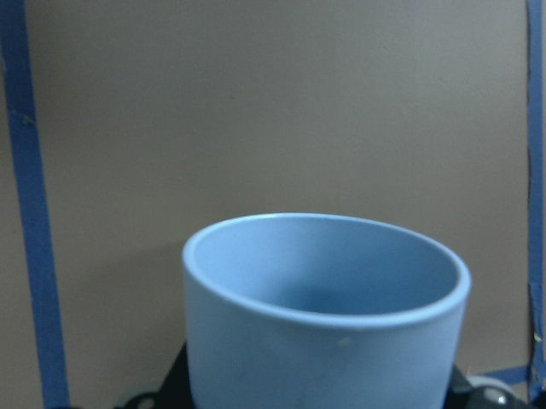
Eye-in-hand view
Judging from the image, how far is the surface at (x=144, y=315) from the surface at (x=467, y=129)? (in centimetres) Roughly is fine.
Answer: 17 cm or so.
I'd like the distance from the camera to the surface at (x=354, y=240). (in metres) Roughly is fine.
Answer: Maybe 0.16 m.
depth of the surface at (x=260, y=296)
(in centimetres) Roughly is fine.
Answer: It's about 15 cm away.
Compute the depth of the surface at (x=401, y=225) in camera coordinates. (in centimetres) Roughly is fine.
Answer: 19 cm, roughly.
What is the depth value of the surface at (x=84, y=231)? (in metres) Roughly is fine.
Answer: Around 0.16 m.
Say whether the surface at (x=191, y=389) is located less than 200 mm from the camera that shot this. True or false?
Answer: true
